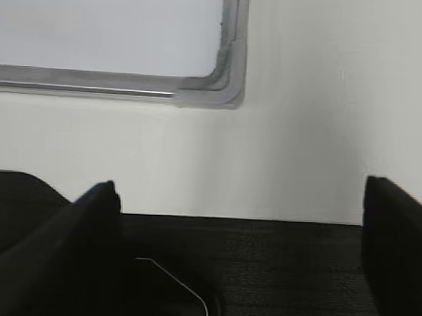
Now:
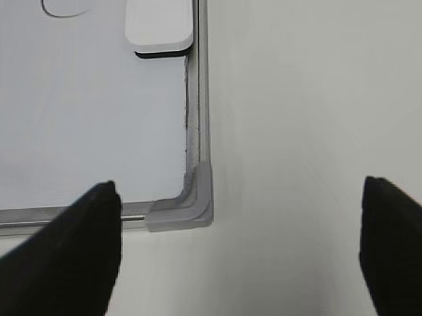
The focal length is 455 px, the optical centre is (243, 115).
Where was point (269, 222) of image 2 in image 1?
[301, 114]
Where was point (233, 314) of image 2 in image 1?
[254, 200]
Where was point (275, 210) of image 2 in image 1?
[310, 102]
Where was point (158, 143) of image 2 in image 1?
[191, 10]
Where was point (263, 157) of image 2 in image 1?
[305, 41]
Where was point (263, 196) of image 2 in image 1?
[299, 86]
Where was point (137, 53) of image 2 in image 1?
out of view
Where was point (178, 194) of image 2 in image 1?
[209, 73]
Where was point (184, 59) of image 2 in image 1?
out of view
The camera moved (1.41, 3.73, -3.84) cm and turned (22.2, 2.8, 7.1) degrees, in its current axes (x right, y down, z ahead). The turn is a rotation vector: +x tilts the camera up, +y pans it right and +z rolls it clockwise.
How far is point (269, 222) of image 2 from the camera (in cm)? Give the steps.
Same point in image 1: (301, 114)
Lens distortion: small
Without the rotation = (301, 114) rotated by (-22.2, -2.8, -7.1) degrees = (293, 292)
Shift in y = 292 - 222 = 70 px
Pixels from centre = 292 - 115 = 177 px
Depth = (focal length * move down - pixels from centre * move ahead) / shift = (455 * 3.73 - 177 * (-3.84)) / 70 = (1697.15 - (-679.68)) / 70 = 2376.83 / 70 = 34.0 cm
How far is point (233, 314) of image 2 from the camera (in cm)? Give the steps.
Same point in image 1: (254, 200)
Lens distortion: small
Without the rotation = (254, 200) rotated by (-22.2, -2.8, -7.1) degrees = (256, 406)
Shift in y = 406 - 314 = 92 px
Pixels from centre = 406 - 115 = 291 px
Depth = (focal length * move down - pixels from centre * move ahead) / shift = (455 * 3.73 - 291 * (-3.84)) / 92 = (1697.15 - (-1117.44)) / 92 = 2814.59 / 92 = 30.6 cm
